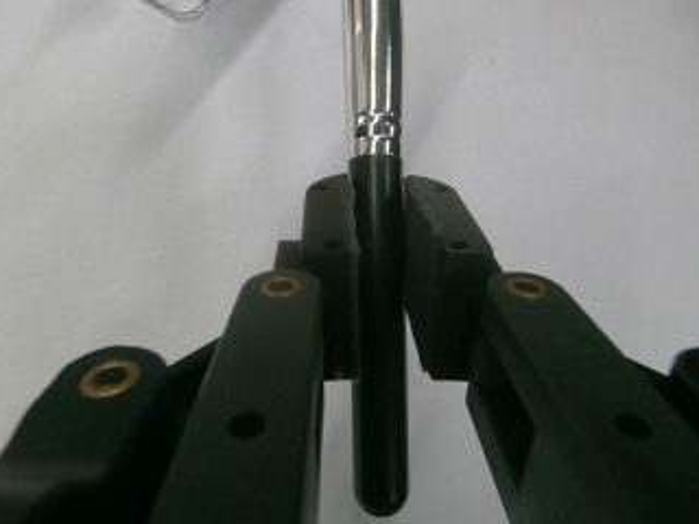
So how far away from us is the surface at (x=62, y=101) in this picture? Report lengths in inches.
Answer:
6.9 in
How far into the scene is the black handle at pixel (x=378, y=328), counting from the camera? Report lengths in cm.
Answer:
9.9 cm
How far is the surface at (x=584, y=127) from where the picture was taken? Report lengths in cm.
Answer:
20.1 cm
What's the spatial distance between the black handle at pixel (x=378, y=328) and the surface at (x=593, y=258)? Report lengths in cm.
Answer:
12.0 cm
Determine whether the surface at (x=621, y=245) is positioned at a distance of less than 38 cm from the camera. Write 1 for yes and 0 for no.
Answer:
1
